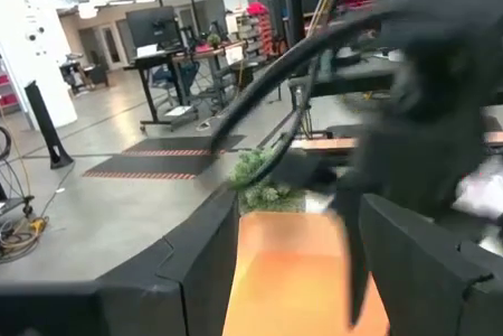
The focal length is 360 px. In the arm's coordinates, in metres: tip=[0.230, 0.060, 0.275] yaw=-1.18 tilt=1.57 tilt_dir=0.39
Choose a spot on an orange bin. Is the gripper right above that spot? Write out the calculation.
Orange bin: pixel (288, 296)
Going straight down, the gripper lands: below the picture
Error right in the picture ≈ -0.040 m
Error up in the picture ≈ 0.275 m
Picture right, in the arm's axes = (cos(yaw), sin(yaw)) = (cos(-1.18), sin(-1.18)) = (0.381, -0.925)
Picture up, in the arm's axes = (-sin(yaw), cos(yaw)) = (0.925, 0.381)
Move = error right × picture right + error up × picture up = -0.040 × (0.381, -0.925) + 0.275 × (0.925, 0.381) = (0.239, 0.142) m
Goal = tip + move = (0.230, 0.060) + (0.239, 0.142) = (0.469, 0.202) m
Distance to move = √(0.239² + 0.142²) = 0.278 m
Lined up (within 0.02 m)? 0.278 ≥ 0.02, so no
